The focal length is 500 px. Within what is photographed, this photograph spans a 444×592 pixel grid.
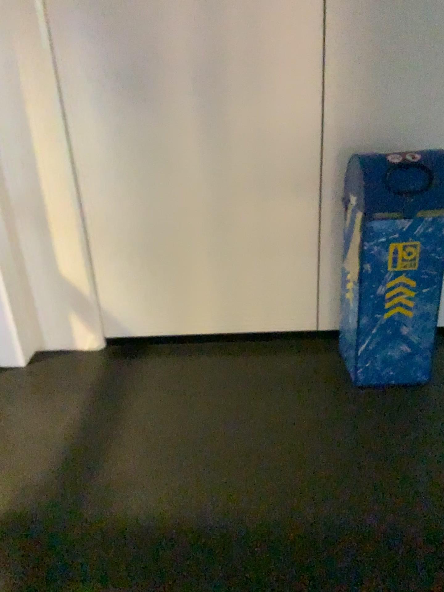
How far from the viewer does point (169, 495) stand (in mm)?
1902

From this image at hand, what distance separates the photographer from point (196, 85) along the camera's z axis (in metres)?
2.34

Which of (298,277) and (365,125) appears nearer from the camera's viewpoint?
(365,125)

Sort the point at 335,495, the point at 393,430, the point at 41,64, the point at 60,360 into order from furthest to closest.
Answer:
the point at 60,360
the point at 41,64
the point at 393,430
the point at 335,495

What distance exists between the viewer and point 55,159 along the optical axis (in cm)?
249

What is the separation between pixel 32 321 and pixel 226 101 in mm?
1609

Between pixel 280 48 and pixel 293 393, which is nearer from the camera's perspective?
pixel 280 48

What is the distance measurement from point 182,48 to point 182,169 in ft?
1.79

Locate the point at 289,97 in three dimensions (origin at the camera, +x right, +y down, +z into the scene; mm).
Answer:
(321, -907, 2338)

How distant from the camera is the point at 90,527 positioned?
1783 millimetres

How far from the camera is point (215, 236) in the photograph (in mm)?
2637

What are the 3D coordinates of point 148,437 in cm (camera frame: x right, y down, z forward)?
(-33, 66, 221)

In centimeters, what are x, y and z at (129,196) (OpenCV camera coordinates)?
(-47, -48, 257)

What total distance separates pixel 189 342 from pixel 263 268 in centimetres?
63

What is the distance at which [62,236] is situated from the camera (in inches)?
104

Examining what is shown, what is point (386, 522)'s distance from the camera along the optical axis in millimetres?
1729

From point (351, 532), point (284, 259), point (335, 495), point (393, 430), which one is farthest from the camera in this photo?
point (284, 259)

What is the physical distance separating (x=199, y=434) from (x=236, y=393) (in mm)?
355

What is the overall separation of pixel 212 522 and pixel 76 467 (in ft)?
2.12

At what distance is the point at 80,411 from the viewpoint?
241 centimetres

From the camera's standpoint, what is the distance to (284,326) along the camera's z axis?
9.35 ft

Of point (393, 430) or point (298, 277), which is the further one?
point (298, 277)

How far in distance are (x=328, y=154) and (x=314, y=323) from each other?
945 mm
